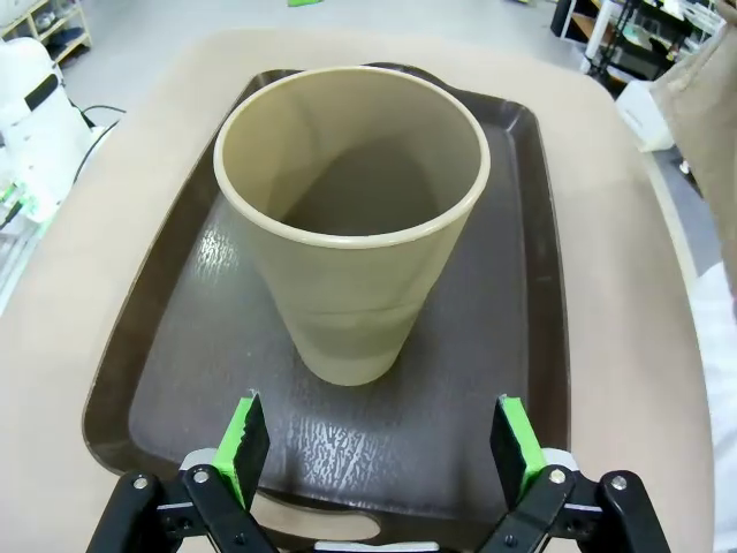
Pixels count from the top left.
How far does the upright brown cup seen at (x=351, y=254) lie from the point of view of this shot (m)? around 0.108 meters
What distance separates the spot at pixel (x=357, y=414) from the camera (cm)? around 23.8 centimeters
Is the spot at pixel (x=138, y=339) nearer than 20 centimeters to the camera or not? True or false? false
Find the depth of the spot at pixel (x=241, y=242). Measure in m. around 0.293 meters
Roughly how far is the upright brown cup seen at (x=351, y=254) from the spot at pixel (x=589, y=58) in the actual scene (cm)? around 274.7 centimeters
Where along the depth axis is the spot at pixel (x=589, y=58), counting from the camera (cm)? around 206.3 centimeters
